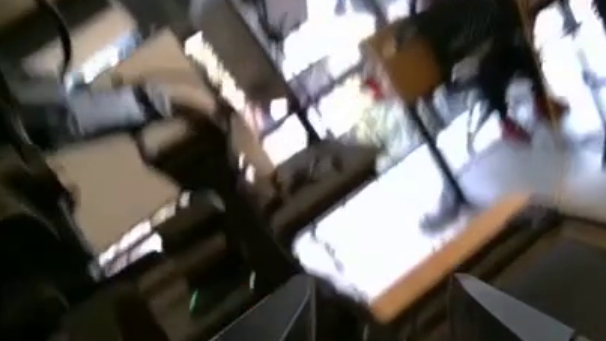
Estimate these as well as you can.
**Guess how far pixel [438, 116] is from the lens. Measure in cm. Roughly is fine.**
Roughly 338 cm.

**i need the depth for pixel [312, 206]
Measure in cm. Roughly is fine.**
Roughly 107 cm.

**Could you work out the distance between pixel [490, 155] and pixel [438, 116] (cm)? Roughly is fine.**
Roughly 45 cm.

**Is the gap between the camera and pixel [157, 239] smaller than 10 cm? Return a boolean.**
False

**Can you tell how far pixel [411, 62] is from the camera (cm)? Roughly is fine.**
Roughly 235 cm.

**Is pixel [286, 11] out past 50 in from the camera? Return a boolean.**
True

